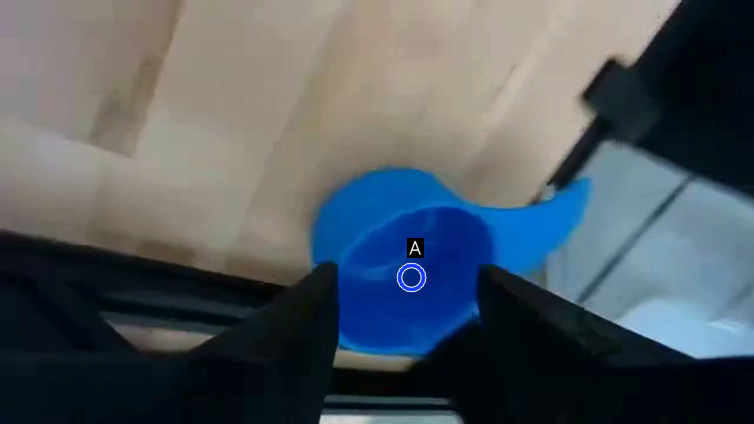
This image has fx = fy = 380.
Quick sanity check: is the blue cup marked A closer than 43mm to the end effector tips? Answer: No.
